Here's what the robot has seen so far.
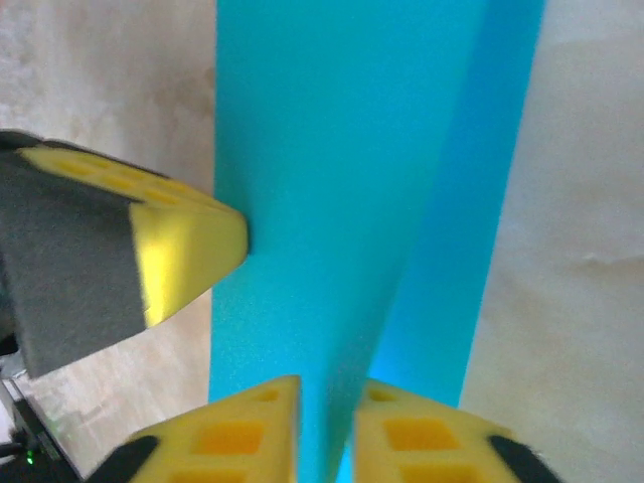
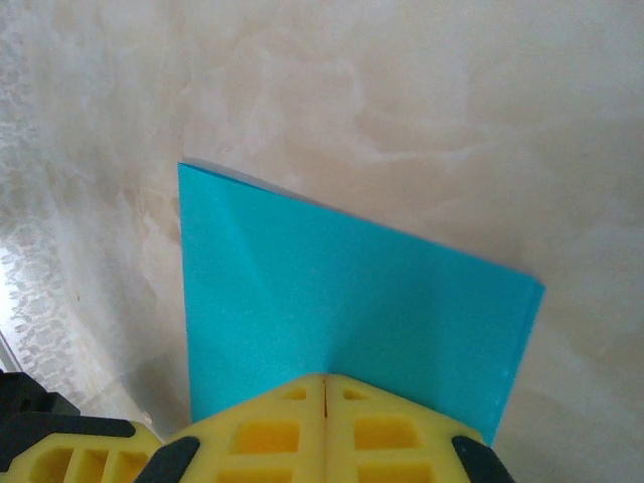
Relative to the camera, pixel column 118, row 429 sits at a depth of 14.0 centimeters.
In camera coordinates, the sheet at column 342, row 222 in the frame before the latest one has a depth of 10.6 centimeters.
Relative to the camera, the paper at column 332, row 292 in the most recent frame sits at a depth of 8.5 centimeters.
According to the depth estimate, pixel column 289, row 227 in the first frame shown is 12.0 centimeters from the camera.
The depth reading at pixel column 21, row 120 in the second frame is 22.1 centimeters.
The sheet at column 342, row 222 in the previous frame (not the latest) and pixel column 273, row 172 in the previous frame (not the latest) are 3.0 centimeters apart.
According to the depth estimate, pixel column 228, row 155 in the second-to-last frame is 13.4 centimeters from the camera.
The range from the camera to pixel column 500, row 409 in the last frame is 6.5 centimeters.
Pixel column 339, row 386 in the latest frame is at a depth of 8.2 centimeters.
